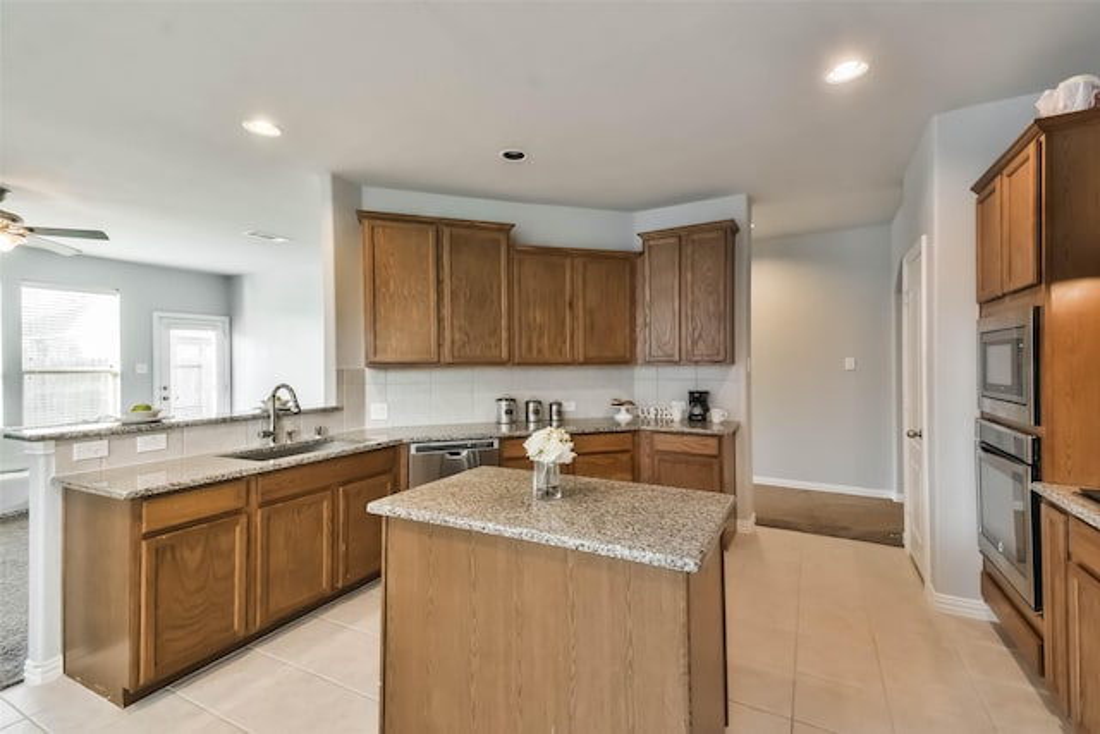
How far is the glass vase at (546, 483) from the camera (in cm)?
178.3
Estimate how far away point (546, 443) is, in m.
1.710
